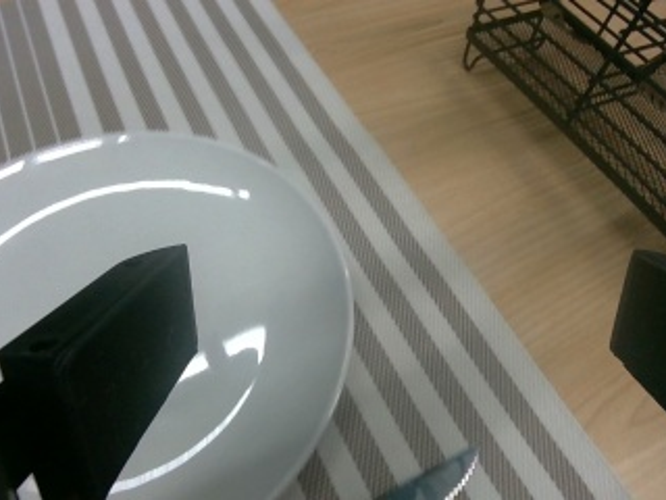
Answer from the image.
What's the distance from my viewpoint to the striped placemat at (421, 303)? Use a full sentence. -> The distance between the lens and the striped placemat at (421, 303) is 21.8 centimeters.
Tell me how far into the scene point (490, 244) sits, measured from the camera. Use a full sentence. -> The depth at point (490, 244) is 23.7 centimeters.
Measured from the camera, is the white plate at (244, 263) farther than point (261, 428)? -> Yes.
Which object, point (338, 32) or point (240, 228), has more distance to the camera? Use a full sentence. -> Checking point (338, 32) against point (240, 228), the farther from the camera turns out to be point (338, 32).
